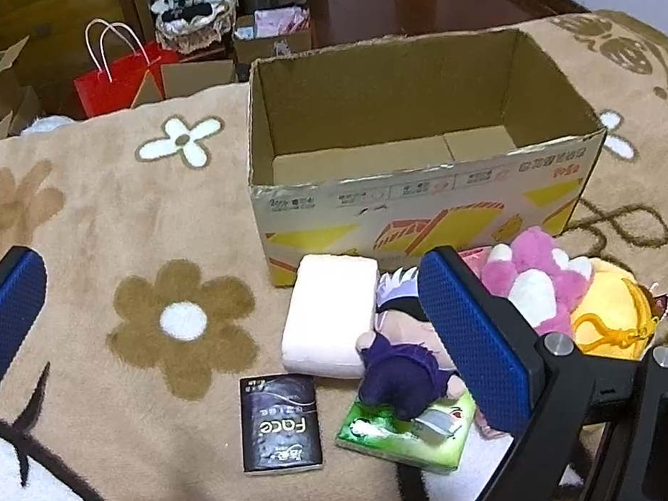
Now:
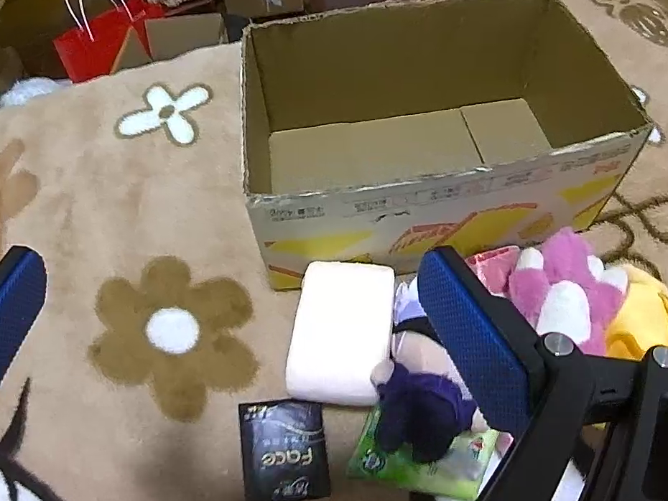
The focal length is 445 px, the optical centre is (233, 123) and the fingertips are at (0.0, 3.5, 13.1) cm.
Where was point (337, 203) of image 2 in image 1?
[325, 195]
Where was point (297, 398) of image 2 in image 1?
[292, 372]
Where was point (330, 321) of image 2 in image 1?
[321, 303]
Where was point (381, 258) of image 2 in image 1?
[367, 253]
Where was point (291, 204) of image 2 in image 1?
[286, 194]
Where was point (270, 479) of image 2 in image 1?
[266, 446]
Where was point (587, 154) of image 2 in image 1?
[543, 155]
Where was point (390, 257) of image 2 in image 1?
[375, 252]
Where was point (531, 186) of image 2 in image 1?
[493, 185]
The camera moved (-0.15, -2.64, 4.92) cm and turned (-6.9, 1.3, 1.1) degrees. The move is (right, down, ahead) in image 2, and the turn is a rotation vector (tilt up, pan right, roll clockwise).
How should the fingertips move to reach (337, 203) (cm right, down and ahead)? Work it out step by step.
In image 1: (325, 195)
Lens distortion: small
Without the rotation = (325, 195) rotated by (6.9, -1.3, -1.1) degrees = (314, 139)
Shift in y = 139 - 203 = -64 px
Pixels from centre = 139 - 123 = 16 px
Depth = (focal length * move down - pixels from centre * move ahead) / shift = (445 * (-2.64) - 16 * 4.92) / (-64) = (-1174.8 - 78.72) / (-64) = -1253.52 / (-64) = 19.6 cm
Right of the camera ~ 4.7 cm
Down from the camera ~ 3.6 cm
Offset = (right, down, depth) - fingertips = (4.7, 3.6, 19.6) - (0.0, 3.5, 13.1) = (4.7, 0.1, 6.5) cm
If I closed now, would that point be between the fingertips? no
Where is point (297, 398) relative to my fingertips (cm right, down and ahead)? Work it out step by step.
In image 1: (292, 372)
Lens distortion: too large to triangulate
Depth by eye ~ 19.8 cm
Right of the camera ~ 3.3 cm
Down from the camera ~ 14.4 cm
Offset = (right, down, depth) - fingertips = (3.3, 14.4, 19.8) - (0.0, 3.5, 13.1) = (3.3, 10.9, 6.7) cm
If I closed now, would that point be between the fingertips? no
